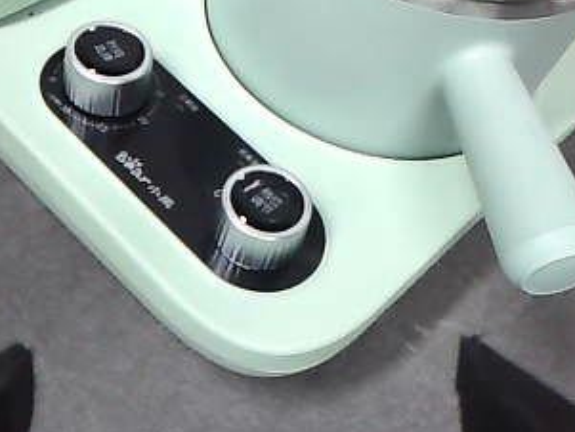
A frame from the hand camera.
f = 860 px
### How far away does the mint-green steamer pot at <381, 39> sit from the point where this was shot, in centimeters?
29.7

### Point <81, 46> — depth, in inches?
12.5

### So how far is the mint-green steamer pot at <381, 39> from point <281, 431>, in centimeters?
15.3

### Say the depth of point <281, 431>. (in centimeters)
33.6

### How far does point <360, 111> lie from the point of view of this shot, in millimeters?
328

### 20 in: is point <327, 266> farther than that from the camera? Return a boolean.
false

